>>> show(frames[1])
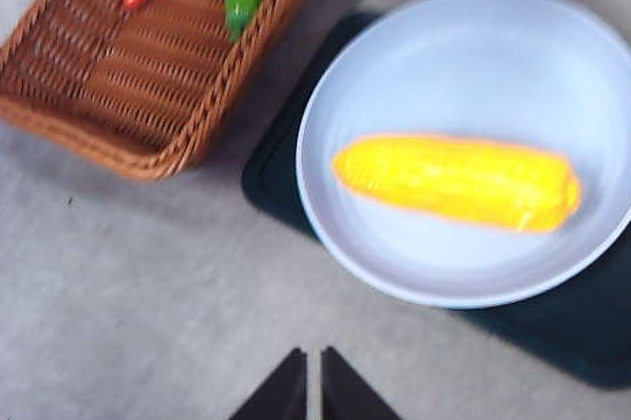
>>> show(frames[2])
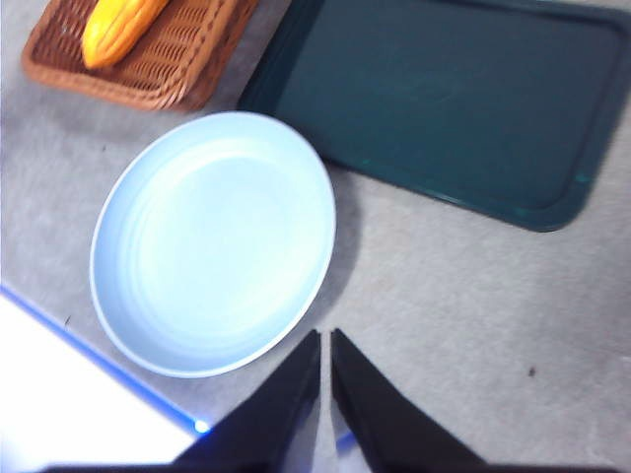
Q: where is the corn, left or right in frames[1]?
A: right
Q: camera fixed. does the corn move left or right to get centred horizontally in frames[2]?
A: right
